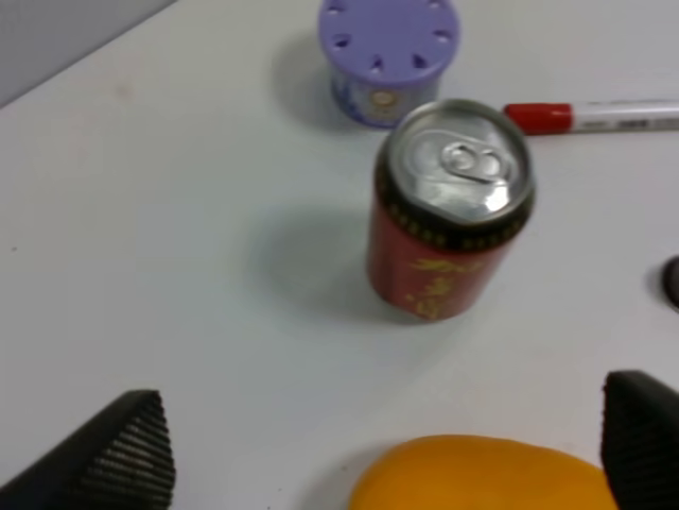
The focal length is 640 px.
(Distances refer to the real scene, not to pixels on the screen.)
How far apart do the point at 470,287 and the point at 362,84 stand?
13.4cm

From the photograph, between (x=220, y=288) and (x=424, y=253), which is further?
(x=220, y=288)

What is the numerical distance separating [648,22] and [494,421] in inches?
11.58

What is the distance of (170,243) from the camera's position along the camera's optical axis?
36.2 cm

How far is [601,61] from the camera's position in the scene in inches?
16.58

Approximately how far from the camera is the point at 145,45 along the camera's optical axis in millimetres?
419

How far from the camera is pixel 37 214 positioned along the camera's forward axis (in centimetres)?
36.2

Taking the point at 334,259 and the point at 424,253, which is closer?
the point at 424,253

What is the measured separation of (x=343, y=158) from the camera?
0.398m

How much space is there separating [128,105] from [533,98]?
9.86 inches

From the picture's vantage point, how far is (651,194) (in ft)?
1.229

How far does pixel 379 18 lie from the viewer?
1.197 feet

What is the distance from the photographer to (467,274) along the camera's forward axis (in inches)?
10.94

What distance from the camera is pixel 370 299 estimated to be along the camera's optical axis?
1.168 feet

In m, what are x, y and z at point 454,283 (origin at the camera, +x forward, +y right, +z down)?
(0.287, 0.049, 0.011)

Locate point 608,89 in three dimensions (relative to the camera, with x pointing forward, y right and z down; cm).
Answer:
(40.9, 16.6, -10.6)

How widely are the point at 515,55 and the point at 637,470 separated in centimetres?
36.8

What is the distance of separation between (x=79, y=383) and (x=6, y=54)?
210mm

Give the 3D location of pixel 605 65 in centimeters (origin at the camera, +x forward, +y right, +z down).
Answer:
(41.9, 16.8, -12.4)

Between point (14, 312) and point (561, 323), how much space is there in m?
0.286
